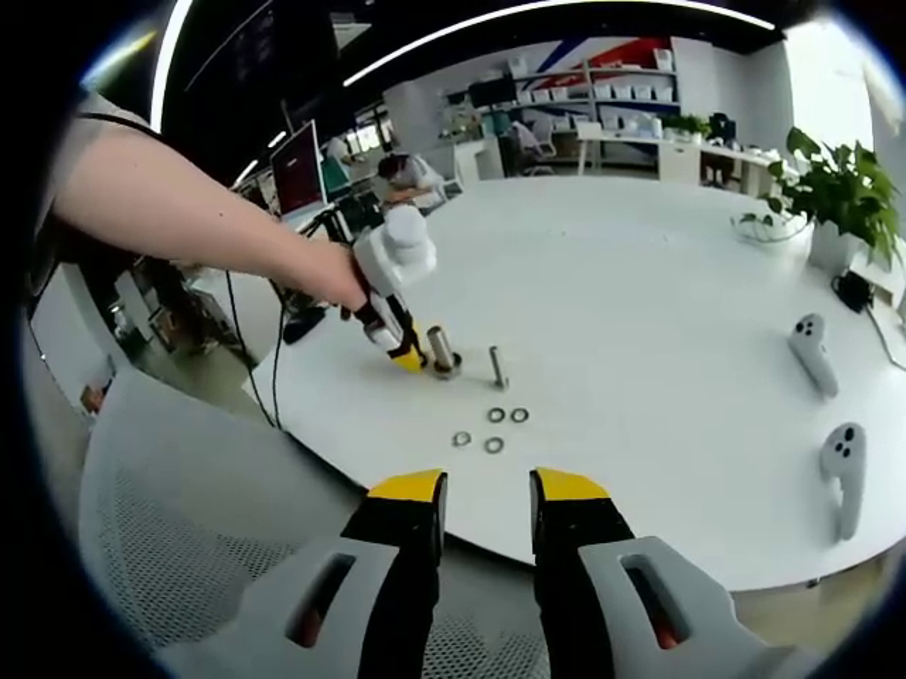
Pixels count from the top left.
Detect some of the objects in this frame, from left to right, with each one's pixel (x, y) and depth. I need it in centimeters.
1. black computer monitor: [297, 177]; 66.8 cm
2. metal cylinder: [445, 360]; 36.0 cm
3. metal washer: [494, 444]; 28.9 cm
4. black computer monitor: [500, 91]; 290.7 cm

